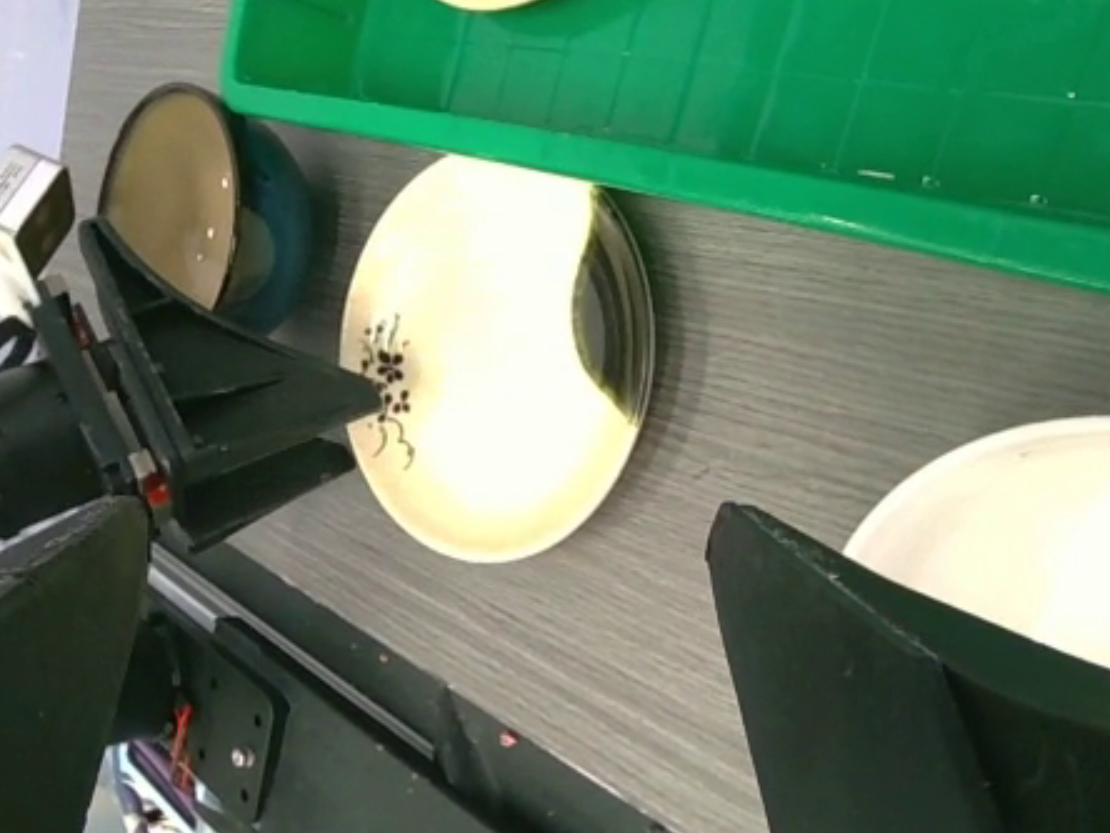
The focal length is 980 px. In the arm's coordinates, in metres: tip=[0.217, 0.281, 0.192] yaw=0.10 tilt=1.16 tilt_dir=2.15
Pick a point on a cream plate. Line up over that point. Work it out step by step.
Cream plate: at (1078, 531)
Where the gripper would land: (887, 513)
Offset right in the image ≈ 0.050 m
Offset up in the image ≈ -0.003 m
Image right, in the arm's axes = (cos(yaw), sin(yaw)) = (cos(0.10), sin(0.10)) = (0.995, 0.100)
Image up, in the arm's axes = (-sin(yaw), cos(yaw)) = (-0.100, 0.995)
Move = offset right × image right + offset up × image up = 0.050 × (0.995, 0.100) + (-0.003) × (-0.100, 0.995) = (0.050, 0.002) m
Goal = tip + move = (0.217, 0.281) + (0.050, 0.002) = (0.267, 0.283) m
Distance to move = √(0.050² + 0.002²) = 0.050 m
Lined up before the move (within 0.02 m)? 0.050 ≥ 0.02, so no
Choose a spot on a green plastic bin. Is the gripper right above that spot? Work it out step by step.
Green plastic bin: at (923, 31)
Where the gripper would land: (887, 513)
Offset right in the image ≈ 0.016 m
Offset up in the image ≈ 0.130 m
Image right, in the arm's axes = (cos(yaw), sin(yaw)) = (cos(0.10), sin(0.10)) = (0.995, 0.100)
Image up, in the arm's axes = (-sin(yaw), cos(yaw)) = (-0.100, 0.995)
Move = offset right × image right + offset up × image up = 0.016 × (0.995, 0.100) + 0.130 × (-0.100, 0.995) = (0.003, 0.131) m
Goal = tip + move = (0.217, 0.281) + (0.003, 0.131) = (0.220, 0.412) m
Distance to move = √(0.003² + 0.131²) = 0.131 m
Lined up (within 0.02 m)? 0.131 ≥ 0.02, so no
